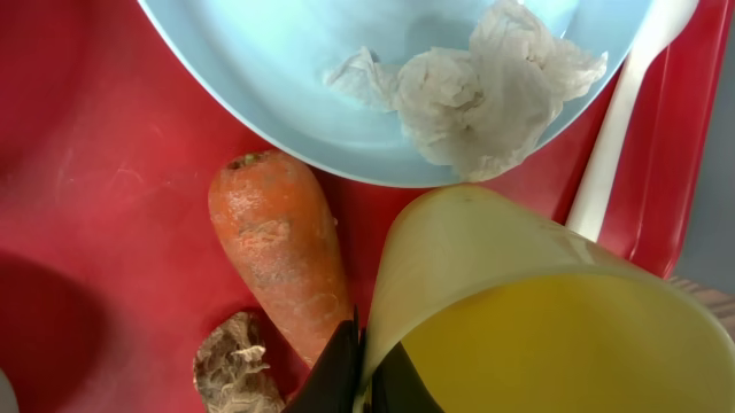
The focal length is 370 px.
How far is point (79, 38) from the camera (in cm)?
10.6
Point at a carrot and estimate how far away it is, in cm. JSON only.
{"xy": [269, 210], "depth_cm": 10.4}
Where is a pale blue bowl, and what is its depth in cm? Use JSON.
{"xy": [258, 47], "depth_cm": 11.9}
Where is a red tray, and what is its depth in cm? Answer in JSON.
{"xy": [121, 285], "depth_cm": 13.1}
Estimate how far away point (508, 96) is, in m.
0.121
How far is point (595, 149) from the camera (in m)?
0.172
